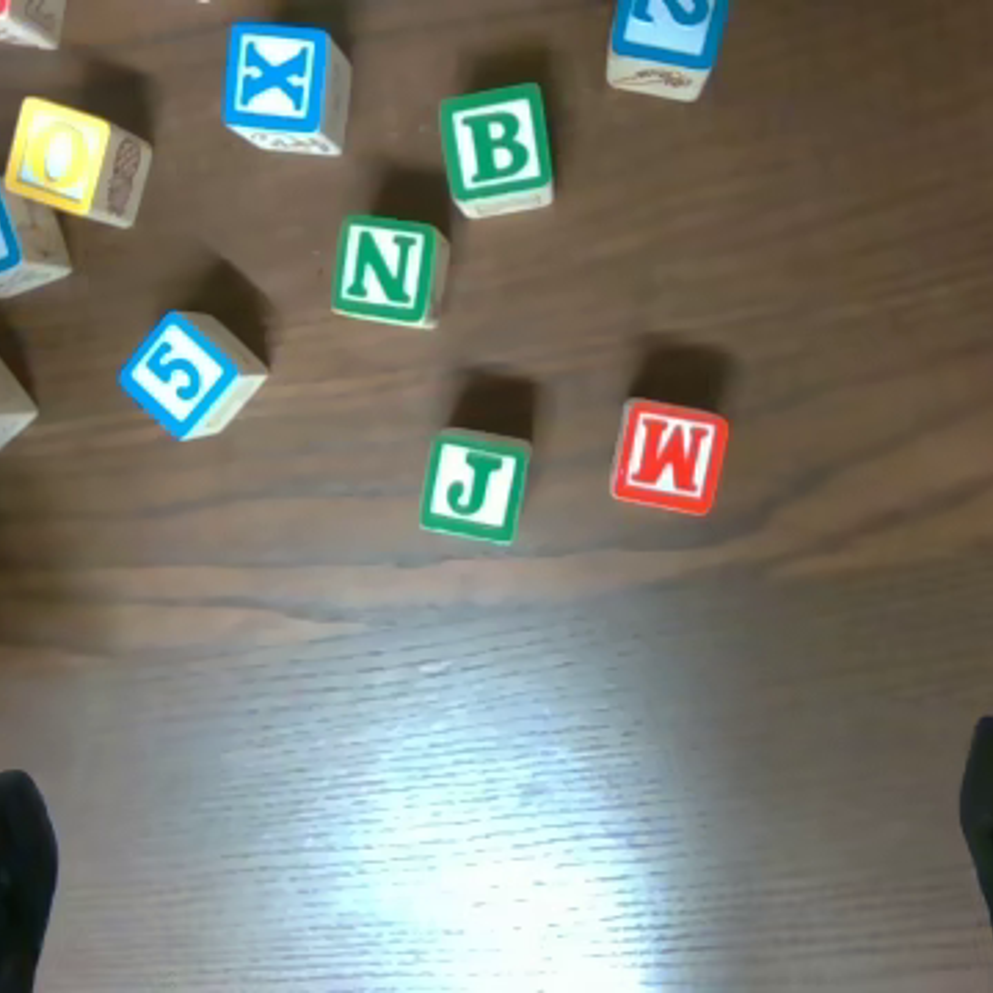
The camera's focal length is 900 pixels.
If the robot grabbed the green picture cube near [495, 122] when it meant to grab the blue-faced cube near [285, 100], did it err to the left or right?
Right
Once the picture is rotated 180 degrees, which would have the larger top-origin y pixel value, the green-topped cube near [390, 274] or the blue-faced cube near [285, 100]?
The blue-faced cube
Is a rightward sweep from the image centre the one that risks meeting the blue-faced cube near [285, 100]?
No
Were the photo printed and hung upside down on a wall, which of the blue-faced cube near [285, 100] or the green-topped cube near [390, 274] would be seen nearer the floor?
The blue-faced cube
